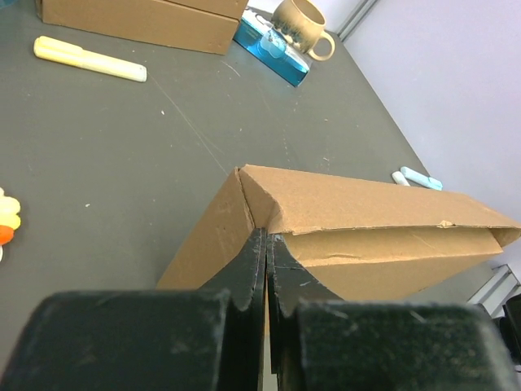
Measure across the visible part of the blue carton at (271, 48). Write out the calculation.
Actual size ≈ 5.6 cm
Edges: (261, 61), (281, 36)
Size in pixels = √((281 - 261)² + (61 - 36)²) = 32 px
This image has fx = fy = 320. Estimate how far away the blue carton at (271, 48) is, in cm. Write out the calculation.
Distance from the camera = focal length · actual size / size in pixels = 320 · 5.6 / 32 = 56.0 cm
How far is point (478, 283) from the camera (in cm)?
60.3
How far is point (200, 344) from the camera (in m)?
0.031
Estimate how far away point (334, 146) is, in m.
0.577
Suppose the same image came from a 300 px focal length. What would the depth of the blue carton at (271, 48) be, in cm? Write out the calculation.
Distance from the camera = focal length · actual size / size in pixels = 300 · 5.6 / 32 = 52.5 cm
